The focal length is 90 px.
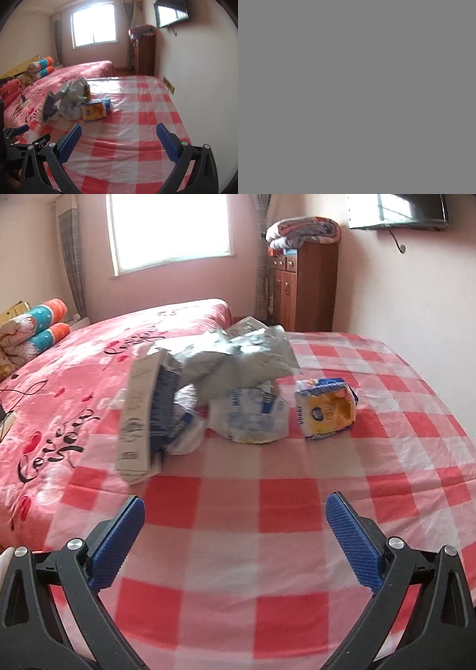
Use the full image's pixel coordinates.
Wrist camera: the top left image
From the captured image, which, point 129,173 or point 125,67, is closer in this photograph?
point 129,173

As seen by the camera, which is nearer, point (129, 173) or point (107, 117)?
point (129, 173)

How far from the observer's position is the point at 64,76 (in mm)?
1092

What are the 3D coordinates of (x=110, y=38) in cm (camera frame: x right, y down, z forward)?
(-27.5, -174.9, 227.7)

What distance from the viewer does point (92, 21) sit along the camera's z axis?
194.3 centimetres

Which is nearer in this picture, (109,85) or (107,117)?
(107,117)

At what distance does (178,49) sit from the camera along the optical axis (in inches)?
26.59

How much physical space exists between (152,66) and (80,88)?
153.4 cm

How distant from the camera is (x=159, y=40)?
3.598 ft

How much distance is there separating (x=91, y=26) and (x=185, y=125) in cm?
315.5

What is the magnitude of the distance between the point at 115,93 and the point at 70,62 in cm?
293.9

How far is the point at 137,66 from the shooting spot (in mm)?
1627

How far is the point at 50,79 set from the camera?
1.123 m

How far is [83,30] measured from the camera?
2114 millimetres

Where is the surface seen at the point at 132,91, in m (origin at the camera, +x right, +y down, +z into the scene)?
(0.056, -0.034, 0.416)

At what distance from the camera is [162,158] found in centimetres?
16.5

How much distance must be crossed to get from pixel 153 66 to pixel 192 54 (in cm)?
108.1
